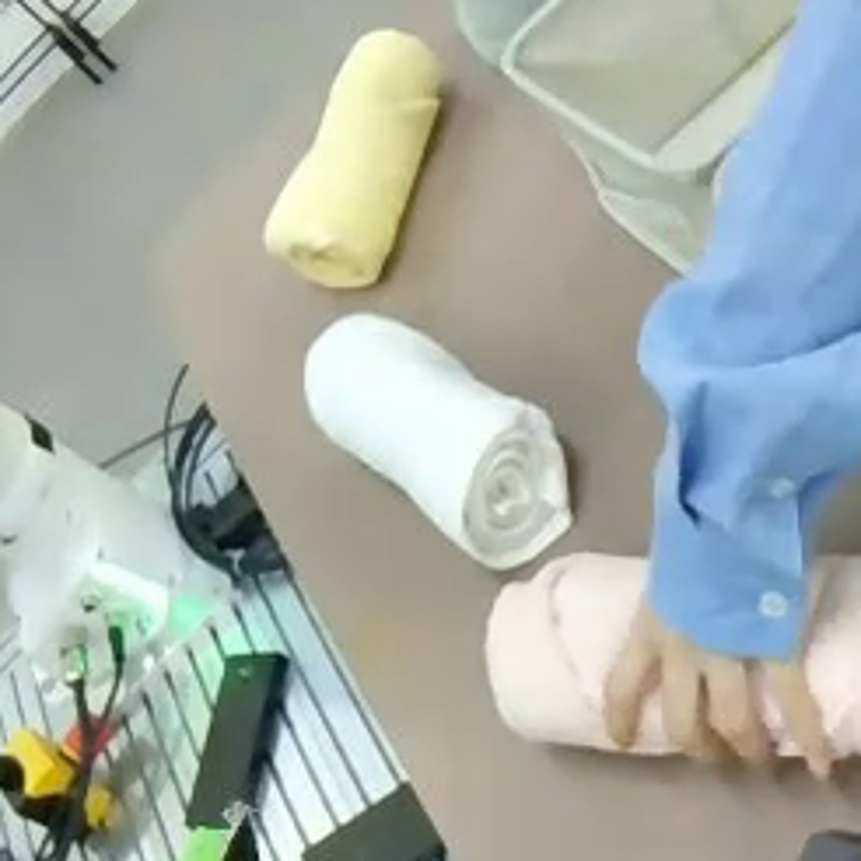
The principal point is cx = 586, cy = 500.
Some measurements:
Query: Output the position of the yellow roll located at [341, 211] relative to the camera: x, y, z in cm, axes x forward, y left, z up.
Result: 89.3, 17.8, 21.1
